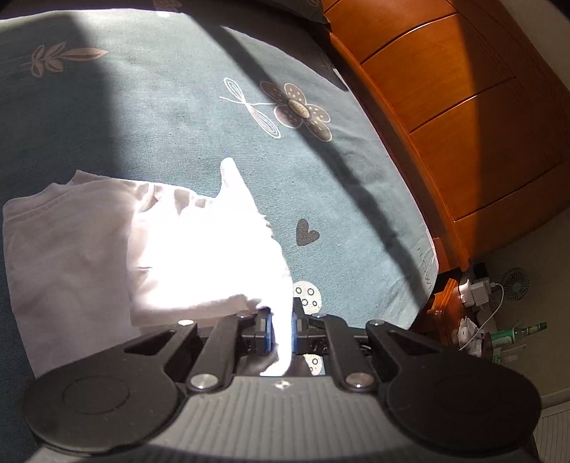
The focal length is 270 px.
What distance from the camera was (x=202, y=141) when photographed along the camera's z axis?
0.913 ft

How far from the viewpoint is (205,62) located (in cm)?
32.7

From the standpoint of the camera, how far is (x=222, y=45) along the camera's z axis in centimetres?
36.9

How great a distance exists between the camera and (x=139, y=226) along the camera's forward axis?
181mm

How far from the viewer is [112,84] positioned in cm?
21.9

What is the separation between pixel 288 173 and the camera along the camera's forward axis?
0.350m

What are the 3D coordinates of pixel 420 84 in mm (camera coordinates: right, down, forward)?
(357, -409, 543)

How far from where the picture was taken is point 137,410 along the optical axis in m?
0.046

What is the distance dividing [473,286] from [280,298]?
0.710 meters

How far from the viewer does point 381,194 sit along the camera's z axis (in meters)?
0.505

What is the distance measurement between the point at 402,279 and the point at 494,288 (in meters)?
0.425

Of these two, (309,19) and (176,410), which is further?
(309,19)

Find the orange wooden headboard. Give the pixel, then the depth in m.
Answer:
[462,142], 0.526 m

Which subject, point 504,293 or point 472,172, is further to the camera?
point 504,293

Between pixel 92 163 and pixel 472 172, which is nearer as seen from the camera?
pixel 92 163

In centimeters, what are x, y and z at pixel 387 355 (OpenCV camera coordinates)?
(3.2, 3.5, 7.3)

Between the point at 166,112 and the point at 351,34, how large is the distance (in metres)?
0.666

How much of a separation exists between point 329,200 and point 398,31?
1.960 feet
